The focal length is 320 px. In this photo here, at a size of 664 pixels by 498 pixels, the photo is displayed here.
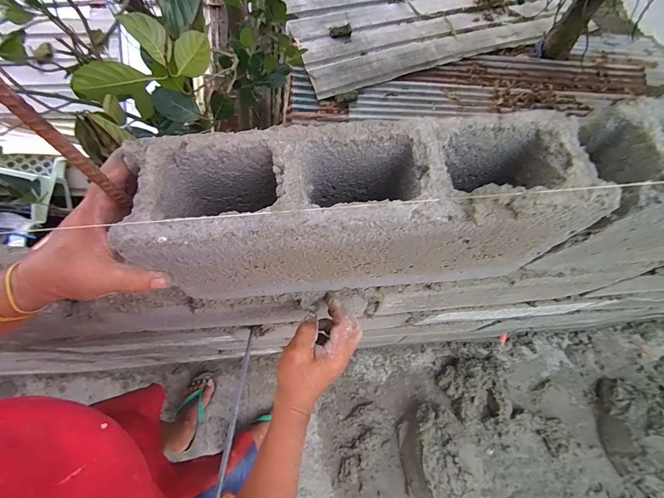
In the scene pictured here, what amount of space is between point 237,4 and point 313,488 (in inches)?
76.49

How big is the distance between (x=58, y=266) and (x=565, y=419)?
1545mm

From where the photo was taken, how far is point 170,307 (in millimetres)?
431

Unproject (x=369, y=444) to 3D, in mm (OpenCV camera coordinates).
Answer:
(133, 695, 1140)

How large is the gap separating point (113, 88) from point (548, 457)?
160.5cm

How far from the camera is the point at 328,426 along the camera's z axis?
1.178m

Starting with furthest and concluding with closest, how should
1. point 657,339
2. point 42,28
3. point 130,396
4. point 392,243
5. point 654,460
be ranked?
point 657,339
point 654,460
point 130,396
point 42,28
point 392,243

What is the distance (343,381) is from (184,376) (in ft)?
2.011

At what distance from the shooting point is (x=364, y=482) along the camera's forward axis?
1.111 m

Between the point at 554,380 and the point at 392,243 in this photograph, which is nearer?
the point at 392,243

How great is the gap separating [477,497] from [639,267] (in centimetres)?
104.0

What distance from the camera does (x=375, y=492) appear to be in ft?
3.611

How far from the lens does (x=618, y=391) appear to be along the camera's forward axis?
119.8cm

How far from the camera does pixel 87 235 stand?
27.4 centimetres

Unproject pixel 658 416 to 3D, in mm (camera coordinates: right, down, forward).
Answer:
(1156, 592, 1134)

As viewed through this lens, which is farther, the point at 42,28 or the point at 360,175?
the point at 42,28

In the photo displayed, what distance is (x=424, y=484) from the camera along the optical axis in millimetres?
1036

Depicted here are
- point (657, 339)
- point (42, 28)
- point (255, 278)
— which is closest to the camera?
point (255, 278)

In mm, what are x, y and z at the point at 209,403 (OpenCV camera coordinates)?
(-458, 577, 1195)

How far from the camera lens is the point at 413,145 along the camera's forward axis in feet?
0.857

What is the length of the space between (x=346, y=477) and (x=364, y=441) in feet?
0.422

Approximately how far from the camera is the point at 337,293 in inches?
16.93

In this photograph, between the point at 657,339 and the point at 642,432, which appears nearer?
the point at 642,432
